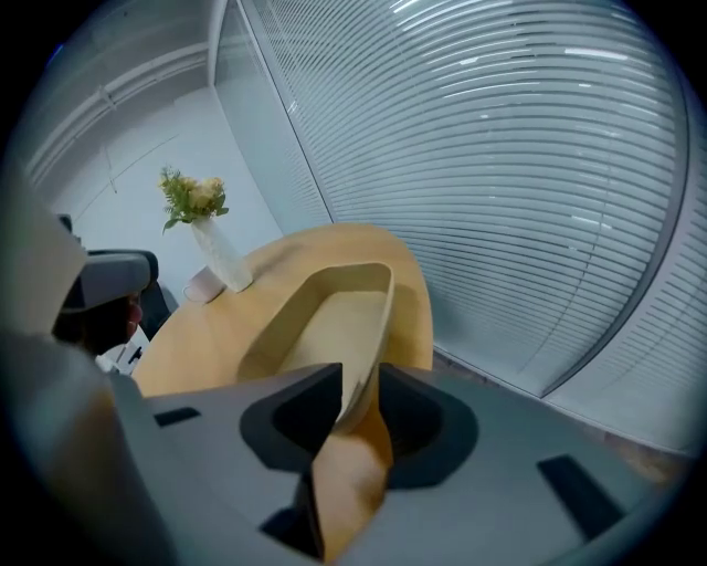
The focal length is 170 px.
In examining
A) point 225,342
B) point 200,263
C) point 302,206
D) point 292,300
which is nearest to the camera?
point 292,300

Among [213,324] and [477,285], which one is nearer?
[213,324]

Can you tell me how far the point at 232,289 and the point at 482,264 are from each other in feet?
2.200

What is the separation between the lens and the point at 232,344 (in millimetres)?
224

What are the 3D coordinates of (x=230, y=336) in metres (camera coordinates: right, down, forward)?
(-0.217, 0.098, 0.241)

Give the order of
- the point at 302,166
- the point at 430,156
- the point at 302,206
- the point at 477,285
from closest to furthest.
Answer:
the point at 430,156, the point at 477,285, the point at 302,166, the point at 302,206

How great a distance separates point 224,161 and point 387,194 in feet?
5.444

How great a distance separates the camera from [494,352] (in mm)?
518

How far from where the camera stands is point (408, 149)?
13.88 inches

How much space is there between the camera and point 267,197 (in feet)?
4.287

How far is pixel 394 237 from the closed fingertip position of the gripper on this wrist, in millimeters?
308

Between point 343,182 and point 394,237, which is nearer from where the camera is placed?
point 394,237

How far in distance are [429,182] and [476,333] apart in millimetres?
560

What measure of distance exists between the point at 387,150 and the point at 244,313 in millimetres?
536

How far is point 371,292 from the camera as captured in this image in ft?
0.675

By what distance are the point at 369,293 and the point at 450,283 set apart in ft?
1.435

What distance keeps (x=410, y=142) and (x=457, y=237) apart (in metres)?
0.278

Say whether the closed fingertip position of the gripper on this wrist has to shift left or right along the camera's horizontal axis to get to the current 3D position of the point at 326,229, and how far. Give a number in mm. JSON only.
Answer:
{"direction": "left", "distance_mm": 102}

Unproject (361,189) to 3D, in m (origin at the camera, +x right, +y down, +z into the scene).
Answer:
(0.022, -0.328, 0.561)

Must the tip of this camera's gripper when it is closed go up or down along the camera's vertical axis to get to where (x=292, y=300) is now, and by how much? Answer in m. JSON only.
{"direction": "up", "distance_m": 0.030}

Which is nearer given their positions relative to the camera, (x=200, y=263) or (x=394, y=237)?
(x=394, y=237)

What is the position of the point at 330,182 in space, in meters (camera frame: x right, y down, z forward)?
(-0.107, -0.419, 0.656)

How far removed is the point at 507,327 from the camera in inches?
16.60

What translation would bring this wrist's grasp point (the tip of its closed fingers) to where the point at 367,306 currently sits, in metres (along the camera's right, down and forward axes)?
(0.020, -0.022, 0.084)

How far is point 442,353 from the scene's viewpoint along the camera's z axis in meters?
0.773

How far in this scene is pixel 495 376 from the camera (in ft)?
1.875

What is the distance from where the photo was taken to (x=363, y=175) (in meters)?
0.510
